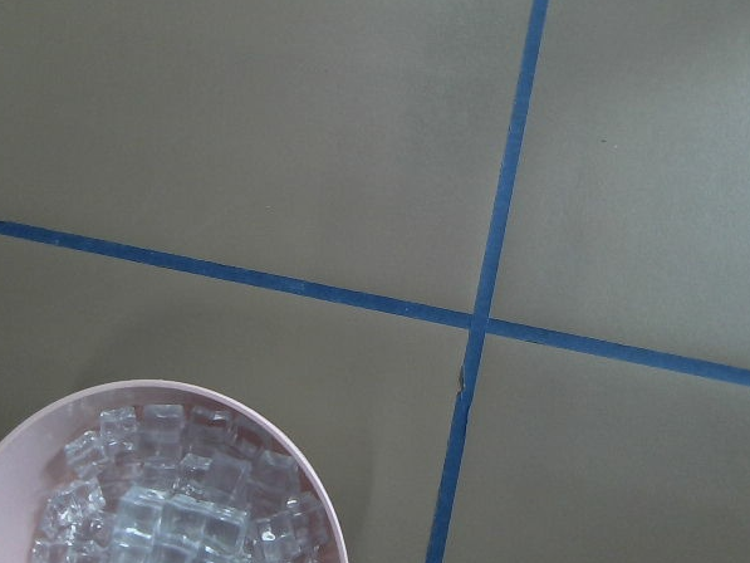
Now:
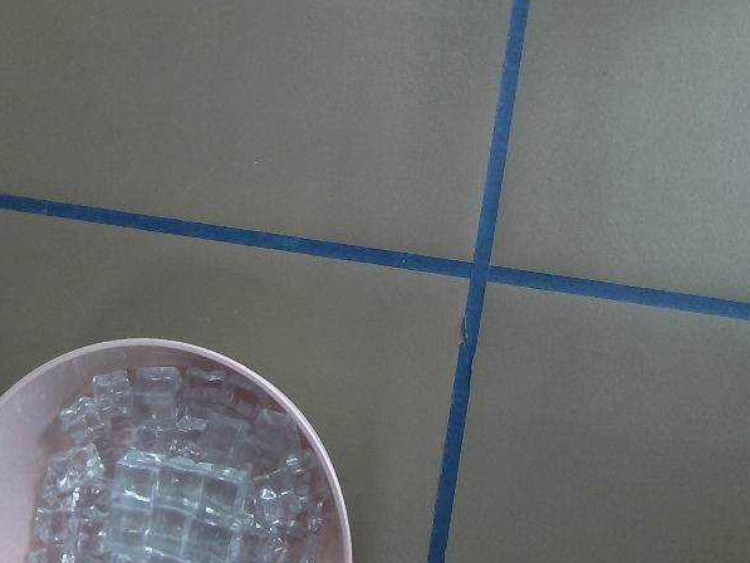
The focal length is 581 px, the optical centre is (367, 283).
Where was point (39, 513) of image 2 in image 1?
[37, 545]
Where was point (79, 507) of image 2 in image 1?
[78, 540]
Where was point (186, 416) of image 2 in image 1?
[189, 454]
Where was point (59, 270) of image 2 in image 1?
[68, 301]
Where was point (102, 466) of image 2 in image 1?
[103, 500]
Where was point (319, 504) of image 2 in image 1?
[316, 547]
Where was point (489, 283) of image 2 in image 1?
[487, 335]
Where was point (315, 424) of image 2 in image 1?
[313, 464]
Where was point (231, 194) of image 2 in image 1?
[242, 235]
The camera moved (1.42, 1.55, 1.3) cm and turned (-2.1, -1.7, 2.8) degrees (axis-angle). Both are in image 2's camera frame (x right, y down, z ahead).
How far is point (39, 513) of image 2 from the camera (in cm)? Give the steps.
Same point in image 1: (37, 545)
Lens distortion: small
With the camera's turn undone = (37, 545) rotated by (2.1, 1.7, -2.8) degrees = (77, 531)
Disparity in x = 77 − 39 = 38 px
Pixels from centre = 77 − 367 = -290 px
Depth = (focal length × move right − pixels from centre × move ahead) ÷ disparity = (581 × 1.42 − (-290) × 1.3) ÷ 38 = (825.02 − (-377)) ÷ 38 = 1202.02 ÷ 38 = 31.6 cm
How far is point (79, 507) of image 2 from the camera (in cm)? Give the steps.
Same point in image 1: (78, 540)
Lens distortion: small
With the camera's turn undone = (78, 540) rotated by (2.1, 1.7, -2.8) degrees = (115, 525)
Disparity in x = 115 − 79 = 36 px
Pixels from centre = 115 − 367 = -252 px
Depth = (focal length × move right − pixels from centre × move ahead) ÷ disparity = (581 × 1.42 − (-252) × 1.3) ÷ 36 = (825.02 − (-327.6)) ÷ 36 = 1152.62 ÷ 36 = 32.0 cm
